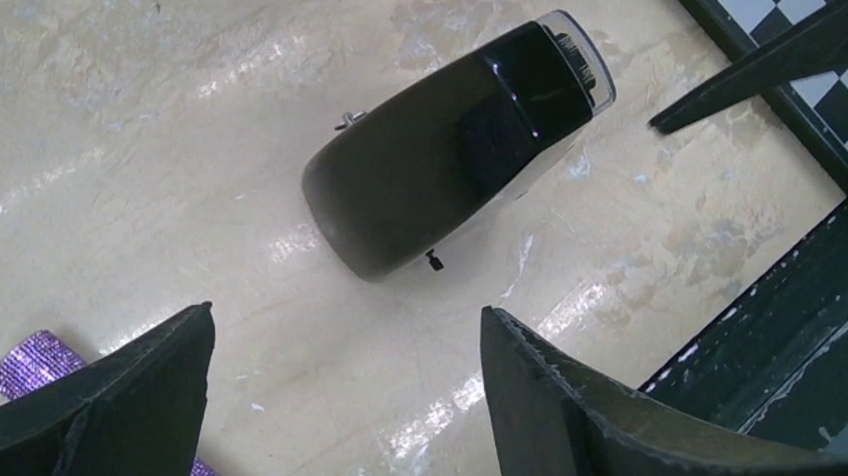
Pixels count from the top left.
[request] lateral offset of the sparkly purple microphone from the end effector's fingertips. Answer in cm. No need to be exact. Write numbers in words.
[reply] left by seventeen centimetres
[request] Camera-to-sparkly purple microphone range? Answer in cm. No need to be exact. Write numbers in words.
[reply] thirty centimetres
